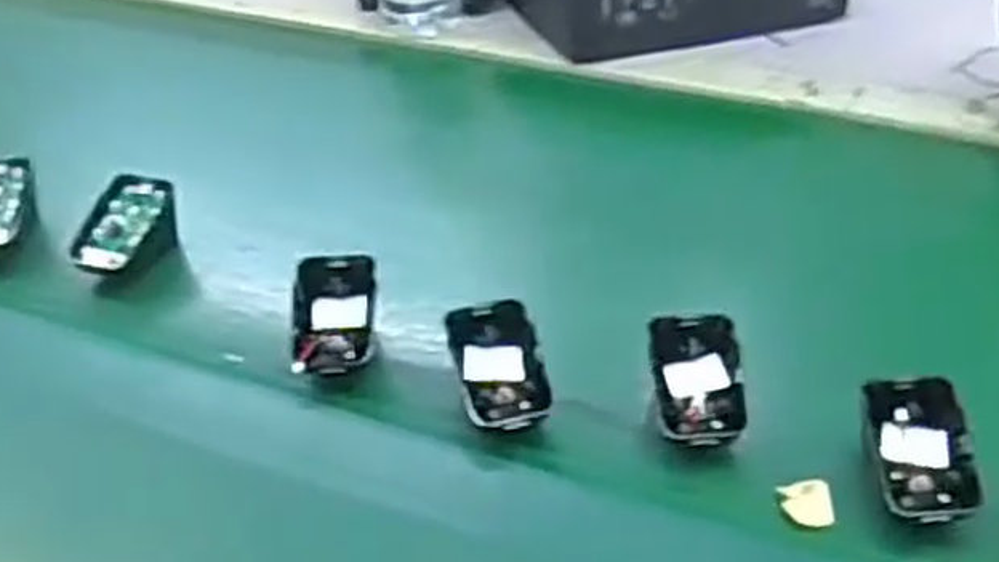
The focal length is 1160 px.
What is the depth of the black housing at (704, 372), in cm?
56.0
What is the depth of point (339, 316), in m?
0.59
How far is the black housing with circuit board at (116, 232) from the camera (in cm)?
69.1
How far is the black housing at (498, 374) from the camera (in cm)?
57.7
